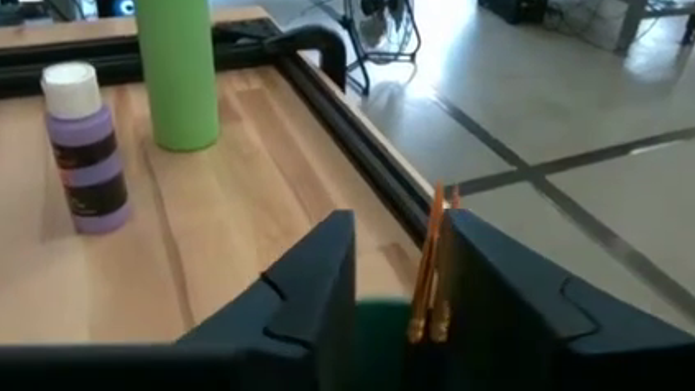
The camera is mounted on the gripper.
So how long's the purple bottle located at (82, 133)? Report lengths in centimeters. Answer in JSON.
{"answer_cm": 10.2}
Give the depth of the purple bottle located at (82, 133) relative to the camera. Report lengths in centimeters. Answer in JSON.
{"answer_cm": 28.9}
